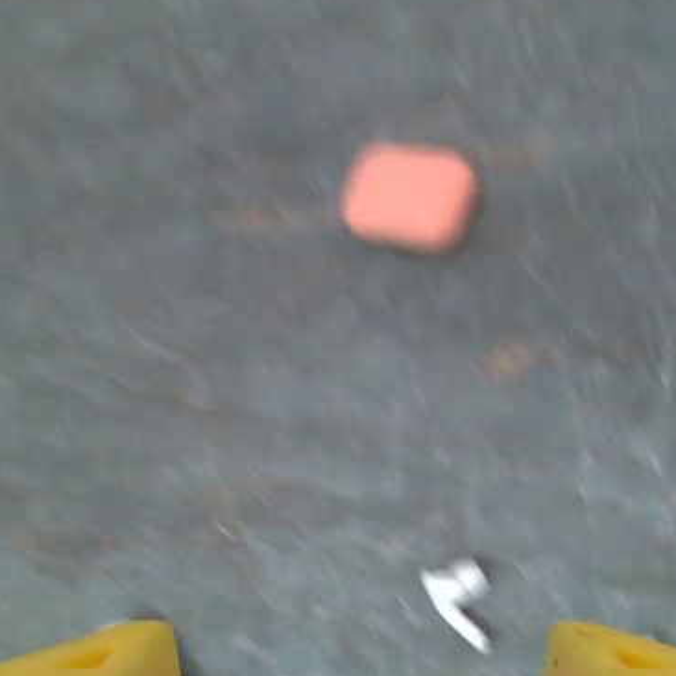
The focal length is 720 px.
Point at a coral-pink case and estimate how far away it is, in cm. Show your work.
Position in the image: (407, 198)
Endpoints: (342, 189), (474, 204)
Apparent size = √((474 − 342)² + (204 − 189)²) = 133 px
Actual size ≈ 6.4 cm
Depth = focal length × actual size ÷ apparent size = 720 × 6.4 ÷ 133 = 34.6 cm
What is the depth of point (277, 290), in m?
0.363
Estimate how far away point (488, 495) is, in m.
0.285
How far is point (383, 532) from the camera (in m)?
0.299
